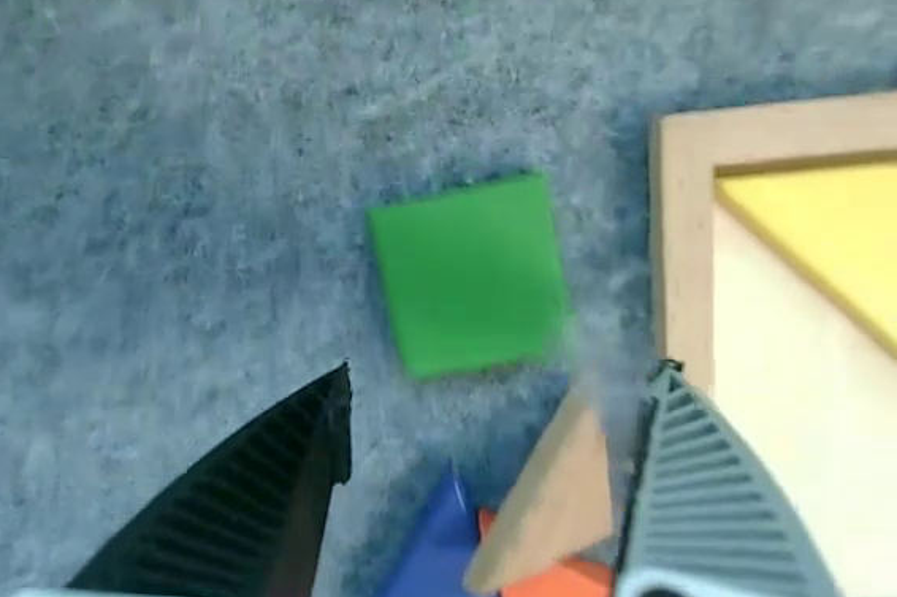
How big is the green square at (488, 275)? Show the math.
Physical size ≈ 3.5 cm
Opposite edges: (386, 296), (560, 261)
Apparent size = √((560 - 386)² + (296 - 261)²) = 177 px
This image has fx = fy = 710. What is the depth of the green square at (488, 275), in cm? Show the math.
Depth = focal length × physical size / apparent size = 710 × 3.5 / 177 = 14.0 cm
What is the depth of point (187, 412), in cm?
16.0
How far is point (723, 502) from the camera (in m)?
0.089
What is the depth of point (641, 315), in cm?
14.9
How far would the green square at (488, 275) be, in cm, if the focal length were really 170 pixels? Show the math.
Depth = focal length × physical size / apparent size = 170 × 3.5 / 177 = 3.4 cm
